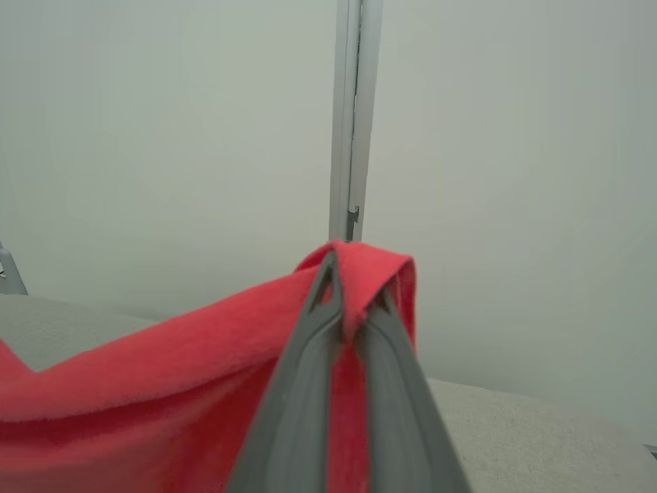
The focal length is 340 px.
distance camera to pixel (358,222):
0.65 m
depth reading for pixel (55,93):
0.70 m
pixel (586,367) z distance from camera:
0.63 m
